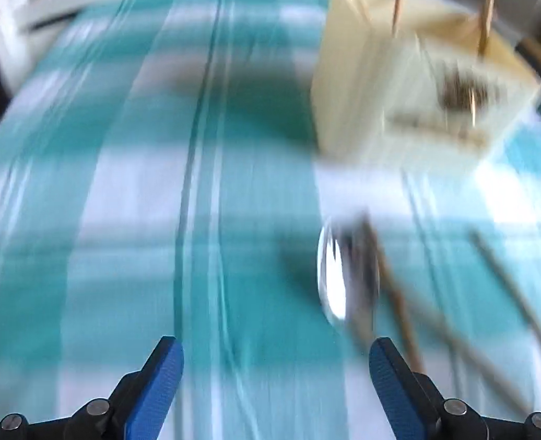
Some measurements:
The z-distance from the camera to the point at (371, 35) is 15.9cm.
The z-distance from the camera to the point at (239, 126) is 27.1cm.
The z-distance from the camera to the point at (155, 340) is 17.1cm.
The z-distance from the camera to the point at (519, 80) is 15.6cm.
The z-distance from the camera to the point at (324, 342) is 17.9cm.
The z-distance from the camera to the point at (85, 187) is 22.6cm.
